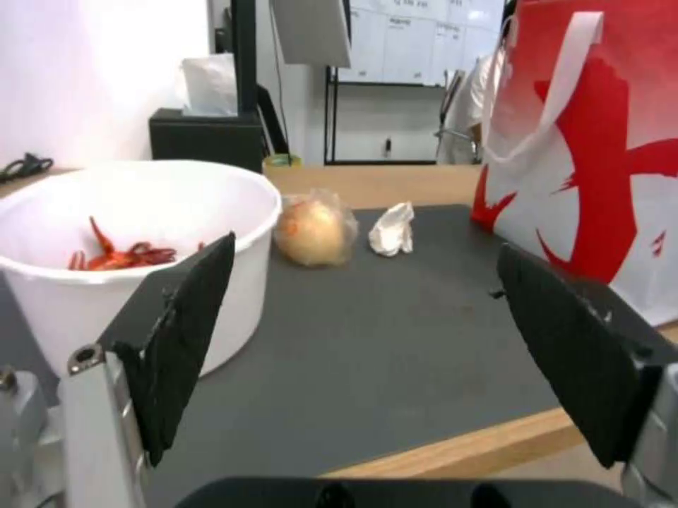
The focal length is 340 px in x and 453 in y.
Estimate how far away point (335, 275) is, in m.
0.432
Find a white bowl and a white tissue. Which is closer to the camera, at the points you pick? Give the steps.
White bowl: at (170, 203), depth ≈ 40.7 cm
White tissue: at (392, 231), depth ≈ 47.7 cm
Compare the depths: 40.7 < 47.7
Answer: white bowl
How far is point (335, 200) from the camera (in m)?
0.451
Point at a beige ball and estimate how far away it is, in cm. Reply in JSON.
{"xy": [309, 233], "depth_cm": 42.7}
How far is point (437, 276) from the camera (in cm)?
45.0
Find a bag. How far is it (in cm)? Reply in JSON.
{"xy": [578, 185], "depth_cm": 38.4}
